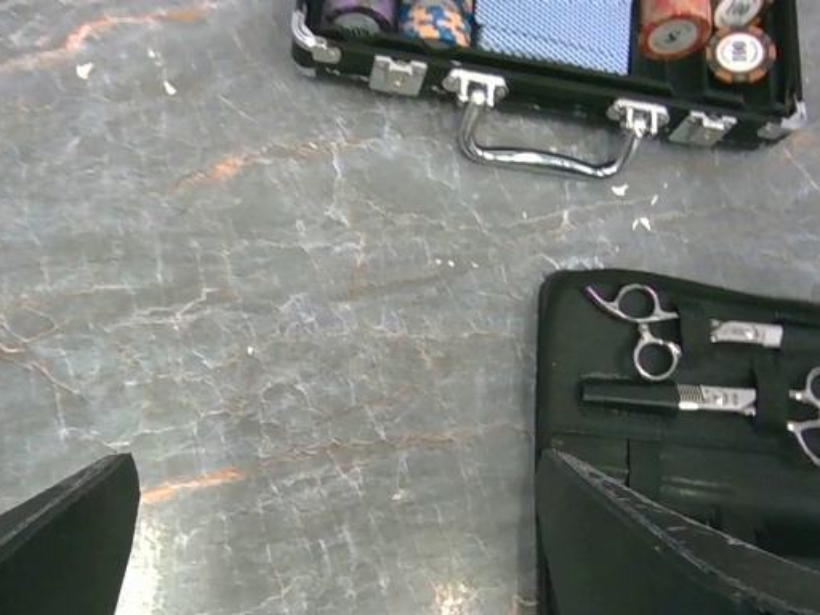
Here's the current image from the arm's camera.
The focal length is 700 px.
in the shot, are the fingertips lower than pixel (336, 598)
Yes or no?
no

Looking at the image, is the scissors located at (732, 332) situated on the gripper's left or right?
right

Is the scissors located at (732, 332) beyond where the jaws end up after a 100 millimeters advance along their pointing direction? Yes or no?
yes

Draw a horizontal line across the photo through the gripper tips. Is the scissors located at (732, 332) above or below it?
above

